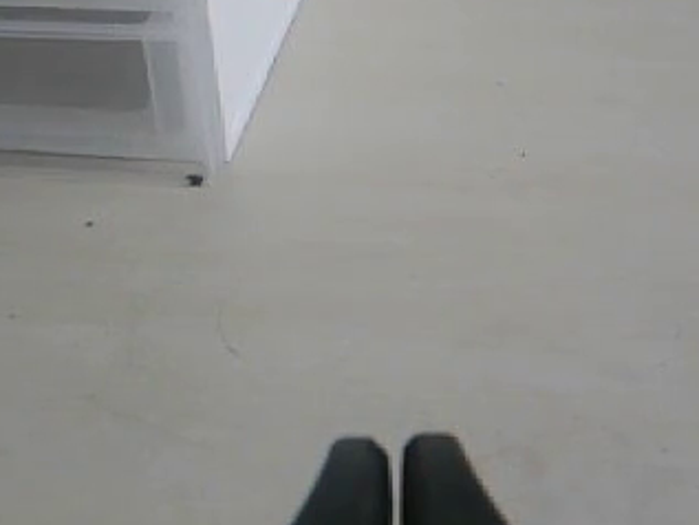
> What is the depth value of the spot at pixel x=329, y=512, in millimeters? No need to be exact. Just the number.
97
> how far away is the spot at pixel x=431, y=325 from the camera in this shot
(in millimeters) No need to be exact. Just the number.
404
> Is it the spot at pixel x=656, y=329 or the spot at pixel x=499, y=71 that's farther from the camera?
spot at pixel x=499, y=71
